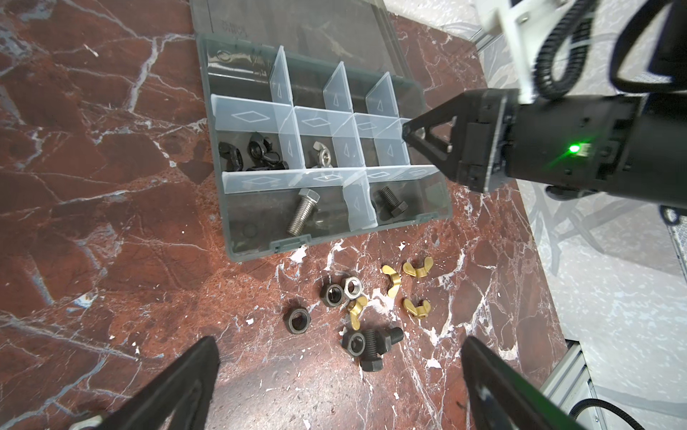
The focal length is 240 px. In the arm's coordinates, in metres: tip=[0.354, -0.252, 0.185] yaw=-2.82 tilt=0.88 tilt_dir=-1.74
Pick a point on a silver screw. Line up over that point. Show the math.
Silver screw: at (301, 214)
Going straight down, the gripper lands at: (252, 315)
Error right in the picture ≈ 0.039 m
Error up in the picture ≈ 0.097 m
Picture right, in the arm's axes = (cos(yaw), sin(yaw)) = (cos(-2.82), sin(-2.82)) = (-0.949, -0.316)
Picture up, in the arm's axes = (-sin(yaw), cos(yaw)) = (0.316, -0.949)
Move = error right × picture right + error up × picture up = 0.039 × (-0.949, -0.316) + 0.097 × (0.316, -0.949) = (-0.006, -0.104) m
New position = tip + move = (0.354, -0.252) + (-0.006, -0.104) = (0.348, -0.356) m
Length of the move = √((-0.006)² + (-0.104)²) = 0.104 m
Lined up to begin with (within 0.02 m)? 0.104 ≥ 0.02, so no
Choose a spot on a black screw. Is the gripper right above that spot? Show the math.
Black screw: at (391, 201)
Going straight down, the gripper lands at: (252, 315)
Error right in the picture ≈ 0.169 m
Error up in the picture ≈ 0.133 m
Picture right, in the arm's axes = (cos(yaw), sin(yaw)) = (cos(-2.82), sin(-2.82)) = (-0.949, -0.316)
Picture up, in the arm's axes = (-sin(yaw), cos(yaw)) = (0.316, -0.949)
Move = error right × picture right + error up × picture up = 0.169 × (-0.949, -0.316) + 0.133 × (0.316, -0.949) = (-0.118, -0.180) m
New position = tip + move = (0.354, -0.252) + (-0.118, -0.180) = (0.236, -0.432) m
Length of the move = √((-0.118)² + (-0.180)²) = 0.215 m
Lined up (within 0.02 m)? 0.215 ≥ 0.02, so no
